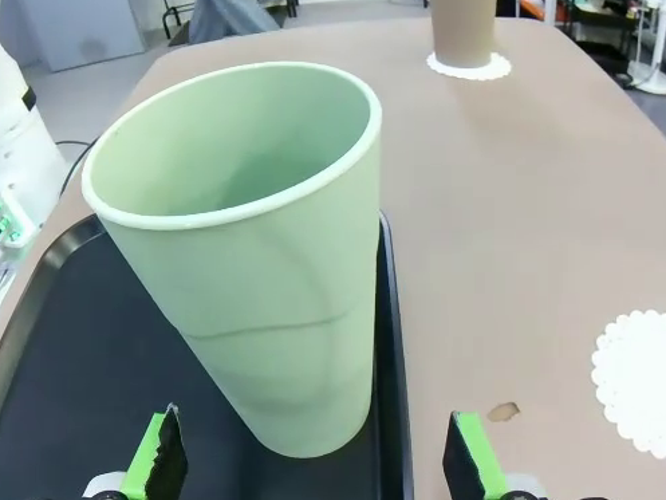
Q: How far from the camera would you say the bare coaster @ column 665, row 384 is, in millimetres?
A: 218 millimetres
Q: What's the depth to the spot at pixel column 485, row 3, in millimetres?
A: 446 millimetres
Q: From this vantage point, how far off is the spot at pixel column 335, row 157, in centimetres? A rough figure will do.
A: 17 centimetres
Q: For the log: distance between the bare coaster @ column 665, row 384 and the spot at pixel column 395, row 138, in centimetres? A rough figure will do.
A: 29 centimetres
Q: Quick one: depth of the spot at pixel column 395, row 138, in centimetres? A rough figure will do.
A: 41 centimetres
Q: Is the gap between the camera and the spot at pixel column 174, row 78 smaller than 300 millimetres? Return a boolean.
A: False
